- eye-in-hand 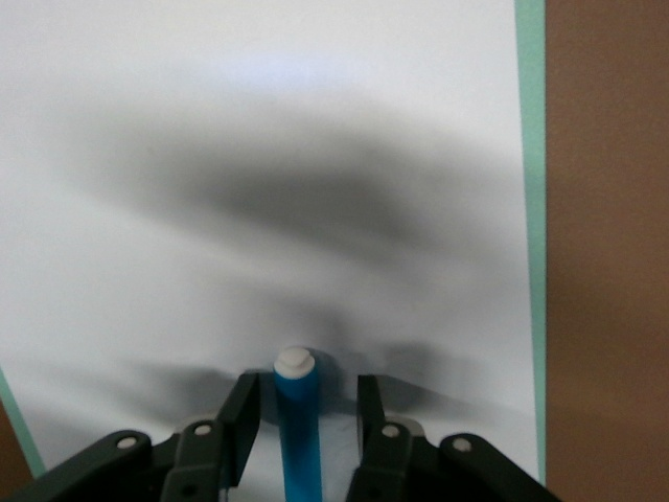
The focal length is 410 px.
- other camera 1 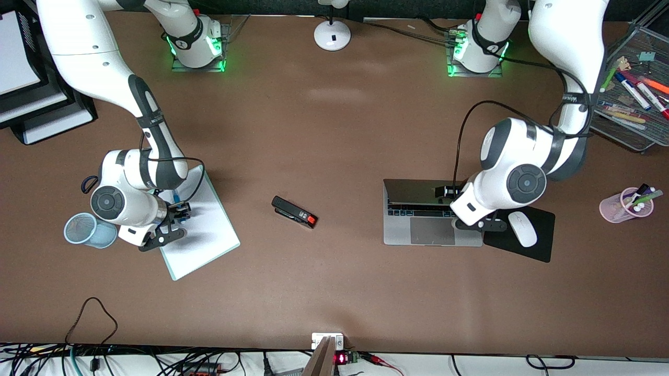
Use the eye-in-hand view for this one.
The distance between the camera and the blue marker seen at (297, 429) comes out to 15.4 cm.
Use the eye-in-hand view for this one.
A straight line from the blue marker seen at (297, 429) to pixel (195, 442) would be 5.1 cm long.
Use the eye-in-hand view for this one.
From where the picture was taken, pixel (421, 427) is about 15.7 cm away.
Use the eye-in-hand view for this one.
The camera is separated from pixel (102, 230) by 14.6 cm.
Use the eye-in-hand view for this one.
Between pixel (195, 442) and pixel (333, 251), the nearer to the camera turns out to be pixel (195, 442).
